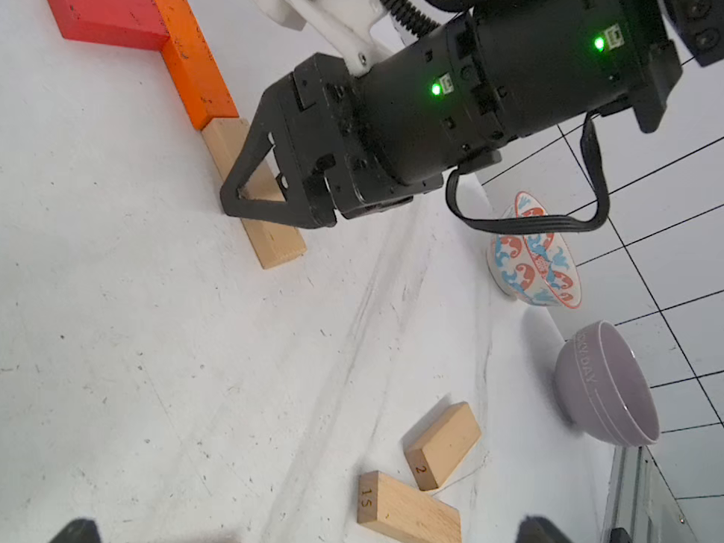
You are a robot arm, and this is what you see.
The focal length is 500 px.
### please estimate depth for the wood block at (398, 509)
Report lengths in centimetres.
Depth: 28 cm.

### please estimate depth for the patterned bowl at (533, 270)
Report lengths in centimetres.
Depth: 47 cm.

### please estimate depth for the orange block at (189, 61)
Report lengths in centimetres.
Depth: 30 cm.

